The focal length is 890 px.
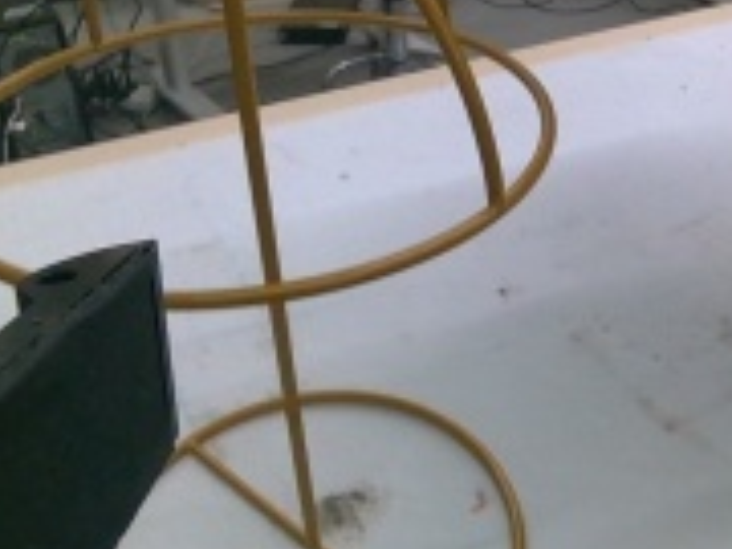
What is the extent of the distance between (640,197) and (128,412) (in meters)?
0.480

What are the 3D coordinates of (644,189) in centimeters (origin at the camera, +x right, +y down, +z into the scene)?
(17.4, -5.3, 53.2)

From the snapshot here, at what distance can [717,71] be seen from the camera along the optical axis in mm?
666

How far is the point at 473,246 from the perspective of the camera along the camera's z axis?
1.630 feet

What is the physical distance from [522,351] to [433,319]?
0.050 metres

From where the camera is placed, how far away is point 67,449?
0.252 ft

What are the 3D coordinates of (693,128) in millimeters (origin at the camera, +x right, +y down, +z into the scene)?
(230, -103, 594)

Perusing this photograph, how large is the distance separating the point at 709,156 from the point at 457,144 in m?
0.168

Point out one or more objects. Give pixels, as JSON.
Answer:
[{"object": "stand", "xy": [266, 258]}]

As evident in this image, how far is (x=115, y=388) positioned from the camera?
8.5 cm

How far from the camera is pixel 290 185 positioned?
0.563 metres

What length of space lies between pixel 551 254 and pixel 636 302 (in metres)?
0.060

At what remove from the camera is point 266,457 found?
0.381m

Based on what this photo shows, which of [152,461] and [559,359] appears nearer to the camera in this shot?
[152,461]

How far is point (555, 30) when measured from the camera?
2.461 meters

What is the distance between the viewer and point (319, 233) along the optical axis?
1.699 ft

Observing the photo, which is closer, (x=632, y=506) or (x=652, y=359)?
(x=632, y=506)

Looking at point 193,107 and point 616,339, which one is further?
point 193,107
